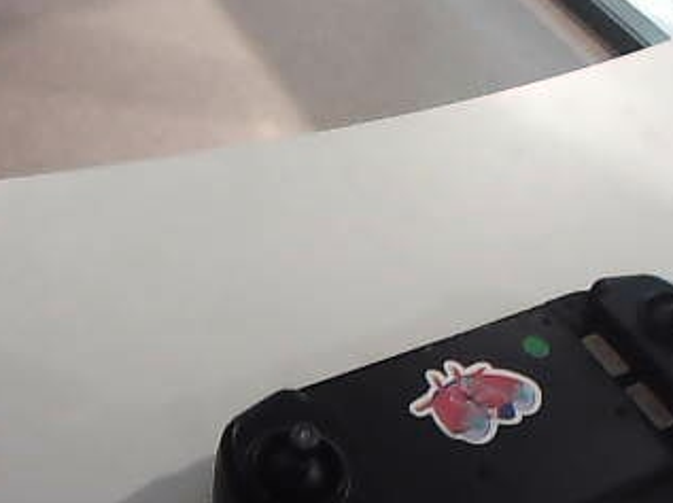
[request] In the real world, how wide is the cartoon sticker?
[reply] around 3.5 cm
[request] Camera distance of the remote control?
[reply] around 31.4 cm
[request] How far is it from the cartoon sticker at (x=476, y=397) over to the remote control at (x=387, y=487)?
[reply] around 5.7 cm
